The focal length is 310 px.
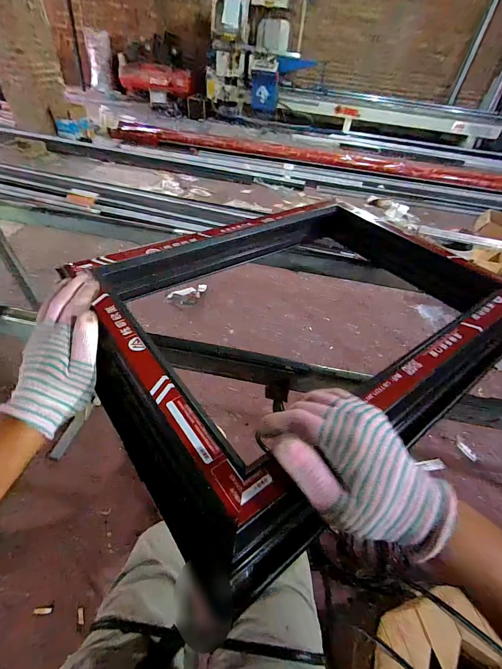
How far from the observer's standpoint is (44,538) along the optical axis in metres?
0.967

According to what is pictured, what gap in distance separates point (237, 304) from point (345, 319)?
28.74 inches

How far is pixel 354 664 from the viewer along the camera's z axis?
780mm

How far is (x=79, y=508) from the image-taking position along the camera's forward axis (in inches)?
40.46

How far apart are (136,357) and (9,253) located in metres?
0.815

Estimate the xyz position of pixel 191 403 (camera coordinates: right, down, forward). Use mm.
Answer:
(-55, 66, 288)

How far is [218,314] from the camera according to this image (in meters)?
2.035

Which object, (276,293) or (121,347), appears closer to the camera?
(121,347)

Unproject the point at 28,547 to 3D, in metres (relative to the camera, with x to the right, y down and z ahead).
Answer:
(-0.715, 0.688, 0.949)

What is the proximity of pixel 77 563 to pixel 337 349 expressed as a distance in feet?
4.951

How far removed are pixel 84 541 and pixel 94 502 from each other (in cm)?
11.6

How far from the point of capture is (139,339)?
0.343 meters

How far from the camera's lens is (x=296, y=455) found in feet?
0.692

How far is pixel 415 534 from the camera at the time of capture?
0.209 metres

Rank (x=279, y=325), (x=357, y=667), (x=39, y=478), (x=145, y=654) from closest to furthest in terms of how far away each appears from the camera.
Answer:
(x=145, y=654), (x=357, y=667), (x=39, y=478), (x=279, y=325)

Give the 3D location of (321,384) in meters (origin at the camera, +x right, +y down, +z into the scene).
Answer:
(0.098, 0.070, 0.421)

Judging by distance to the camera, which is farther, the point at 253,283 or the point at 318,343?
the point at 253,283

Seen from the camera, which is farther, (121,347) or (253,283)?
(253,283)

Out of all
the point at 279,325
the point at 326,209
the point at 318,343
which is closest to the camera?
the point at 326,209

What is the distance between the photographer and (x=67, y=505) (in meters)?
1.031

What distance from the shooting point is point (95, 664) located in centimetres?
42.5

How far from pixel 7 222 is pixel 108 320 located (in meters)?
0.749

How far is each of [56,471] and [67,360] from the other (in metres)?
1.036
